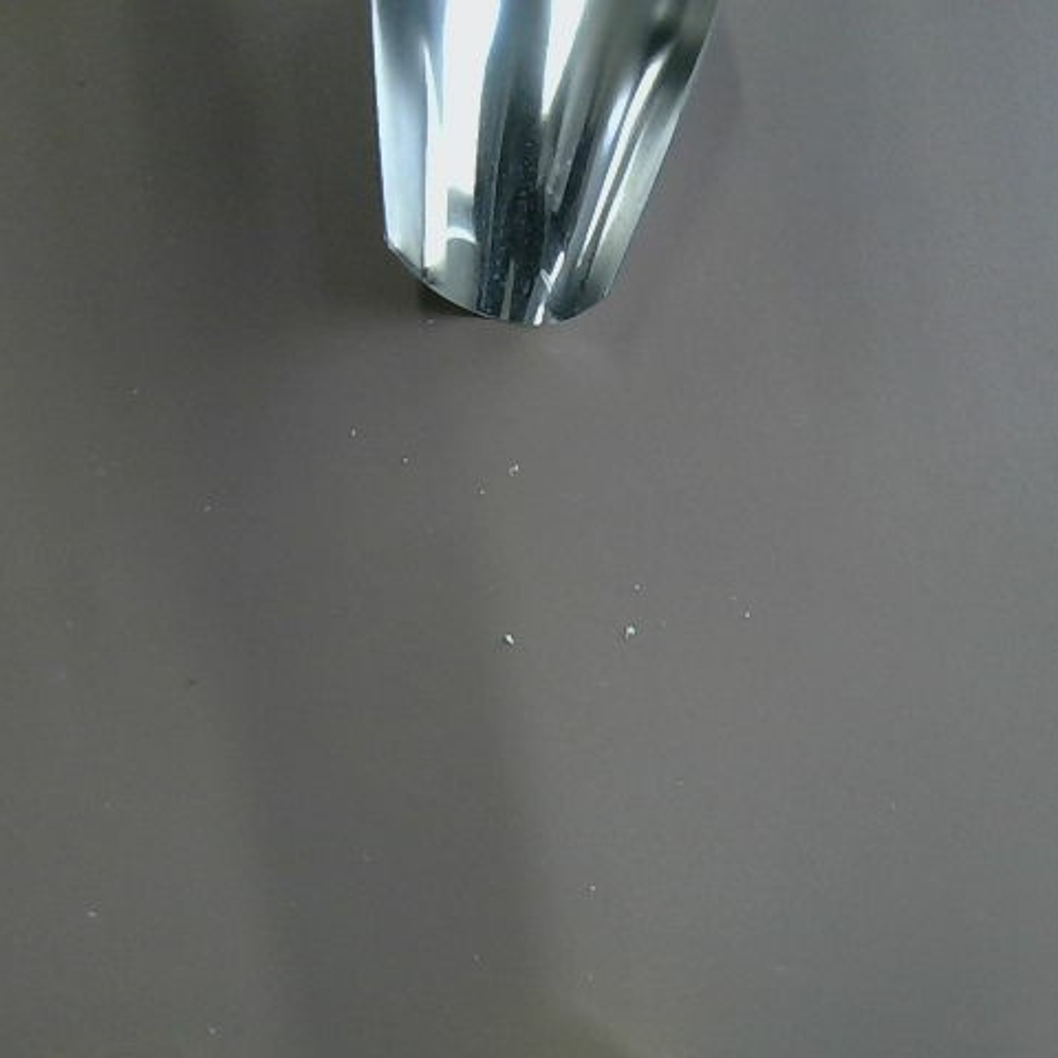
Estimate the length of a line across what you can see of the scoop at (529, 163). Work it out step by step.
Actual span ≈ 8.1 cm
Edges: (380, 163), (662, 163)
Apparent span = 662 - 380 = 282 px
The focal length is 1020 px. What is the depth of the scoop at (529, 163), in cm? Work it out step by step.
Distance from the camera = focal length × actual span / apparent span = 1020 × 8.1 / 282 = 29.3 cm
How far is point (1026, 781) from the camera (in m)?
0.33
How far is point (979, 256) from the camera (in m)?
0.32
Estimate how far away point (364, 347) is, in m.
0.33
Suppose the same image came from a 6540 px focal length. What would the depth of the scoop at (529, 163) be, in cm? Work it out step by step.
Distance from the camera = focal length × actual span / apparent span = 6540 × 8.1 / 282 = 187.9 cm
